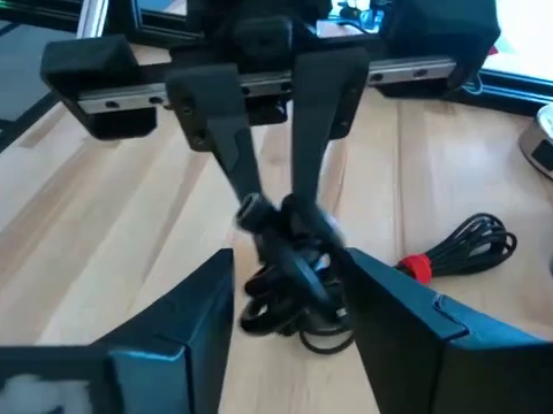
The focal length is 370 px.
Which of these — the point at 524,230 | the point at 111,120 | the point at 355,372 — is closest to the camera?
the point at 111,120

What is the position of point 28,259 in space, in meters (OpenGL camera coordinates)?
(-0.182, -0.038, -0.264)

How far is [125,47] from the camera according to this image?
0.149m

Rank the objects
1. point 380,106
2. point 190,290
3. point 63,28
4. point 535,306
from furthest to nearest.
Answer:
point 63,28
point 380,106
point 535,306
point 190,290

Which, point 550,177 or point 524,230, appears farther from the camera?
point 550,177

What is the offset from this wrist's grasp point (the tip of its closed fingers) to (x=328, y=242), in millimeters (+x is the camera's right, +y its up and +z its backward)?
(12, 6, -23)

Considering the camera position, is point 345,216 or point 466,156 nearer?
point 345,216

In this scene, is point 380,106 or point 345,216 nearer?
point 345,216

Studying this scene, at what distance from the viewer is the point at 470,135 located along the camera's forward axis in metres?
0.435

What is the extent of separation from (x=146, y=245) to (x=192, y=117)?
0.511 feet

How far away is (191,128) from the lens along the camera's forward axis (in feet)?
0.547

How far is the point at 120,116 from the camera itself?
18.8 centimetres

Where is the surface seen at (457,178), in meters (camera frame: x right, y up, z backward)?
(0.180, 0.028, -0.379)

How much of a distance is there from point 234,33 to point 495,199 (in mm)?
319

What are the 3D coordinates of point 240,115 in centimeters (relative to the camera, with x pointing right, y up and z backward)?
(-1.4, 3.6, -14.6)

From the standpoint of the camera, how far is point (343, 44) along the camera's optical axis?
158 millimetres

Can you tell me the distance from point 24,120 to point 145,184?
16.5 cm

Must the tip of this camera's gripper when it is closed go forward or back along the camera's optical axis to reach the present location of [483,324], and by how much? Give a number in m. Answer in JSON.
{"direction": "back", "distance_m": 0.043}

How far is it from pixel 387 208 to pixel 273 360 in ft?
0.569

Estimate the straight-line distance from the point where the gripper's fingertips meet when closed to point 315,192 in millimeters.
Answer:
41

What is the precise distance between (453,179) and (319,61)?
0.939 feet

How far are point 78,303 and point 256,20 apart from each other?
0.698ft

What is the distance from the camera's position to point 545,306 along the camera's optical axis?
0.287 meters

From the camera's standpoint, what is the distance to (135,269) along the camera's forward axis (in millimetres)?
269

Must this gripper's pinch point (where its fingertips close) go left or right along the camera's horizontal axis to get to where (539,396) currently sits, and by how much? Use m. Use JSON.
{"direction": "right", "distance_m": 0.025}

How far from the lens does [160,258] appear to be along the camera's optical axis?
27.8cm

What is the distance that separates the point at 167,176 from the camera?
33.8 cm
